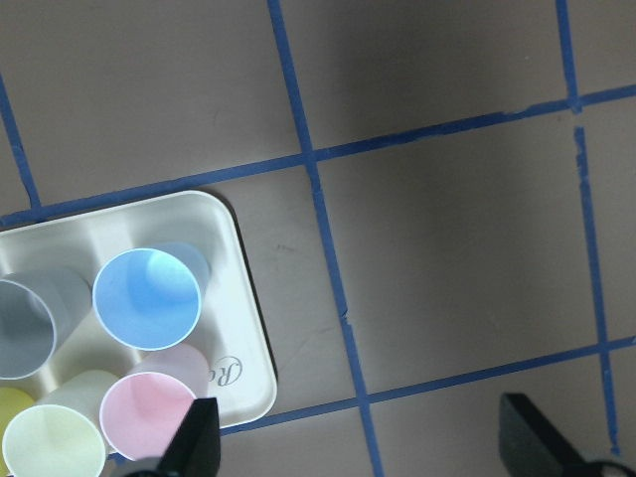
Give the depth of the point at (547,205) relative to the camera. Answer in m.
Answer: Close to 0.422 m.
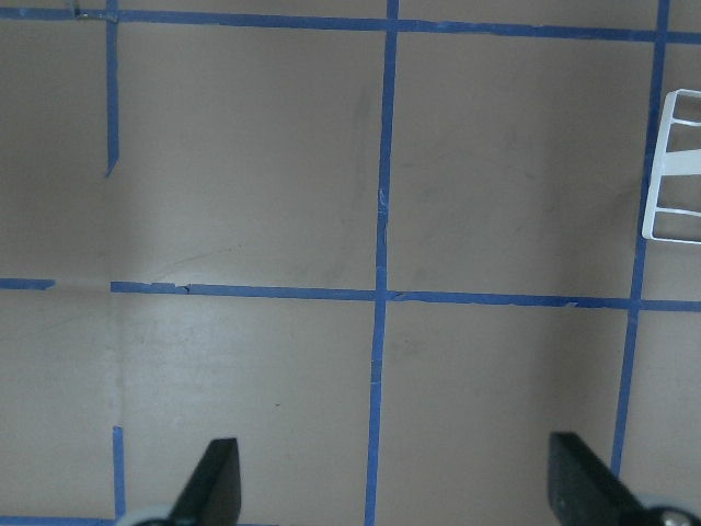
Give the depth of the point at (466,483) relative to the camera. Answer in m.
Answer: Close to 0.497 m.
